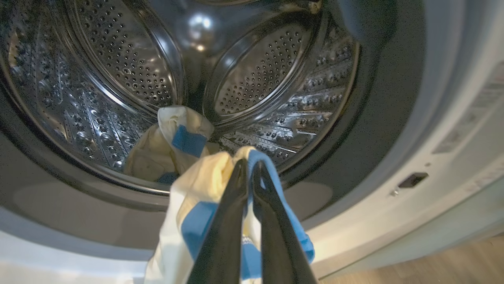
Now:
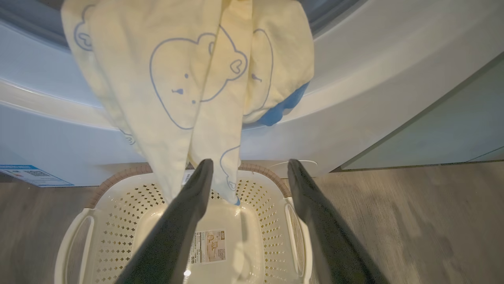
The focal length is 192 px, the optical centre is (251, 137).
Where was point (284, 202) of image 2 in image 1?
out of view
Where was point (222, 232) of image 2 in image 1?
out of view
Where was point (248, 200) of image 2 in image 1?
out of view
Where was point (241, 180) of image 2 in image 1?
out of view
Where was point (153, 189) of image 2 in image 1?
out of view
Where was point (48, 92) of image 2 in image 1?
[90, 273]
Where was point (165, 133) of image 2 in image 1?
out of view
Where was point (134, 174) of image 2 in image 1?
out of view
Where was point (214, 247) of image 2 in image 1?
out of view
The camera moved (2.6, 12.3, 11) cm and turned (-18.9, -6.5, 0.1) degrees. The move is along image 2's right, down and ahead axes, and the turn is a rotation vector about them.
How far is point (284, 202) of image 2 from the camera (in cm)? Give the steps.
Same point in image 1: out of view, so can't triangulate
Depth by eye ~ 30.3 cm
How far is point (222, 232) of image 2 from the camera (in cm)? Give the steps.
Same point in image 1: out of view, so can't triangulate
Depth by eye ~ 38.5 cm
